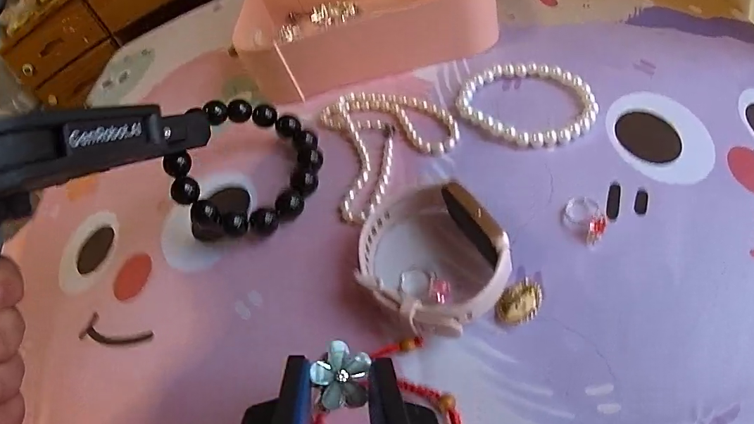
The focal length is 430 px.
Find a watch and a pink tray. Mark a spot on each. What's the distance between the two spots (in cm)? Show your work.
Watch: at (467, 212), depth ≈ 16.3 cm
Pink tray: at (424, 30), depth ≈ 22.5 cm
Offset in the image plane ≈ 11.6 cm
Depth offset = 22.5 - 16.3 = 6.2 cm
Distance = sqrt(offset in the image plane^2 + depth offset^2) = sqrt(11.6^2 + 6.2^2) = 13.2 cm
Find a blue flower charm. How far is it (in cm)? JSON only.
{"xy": [342, 374], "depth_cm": 12.1}
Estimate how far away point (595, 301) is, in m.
0.151
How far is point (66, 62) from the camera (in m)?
0.895
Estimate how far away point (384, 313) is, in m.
0.181
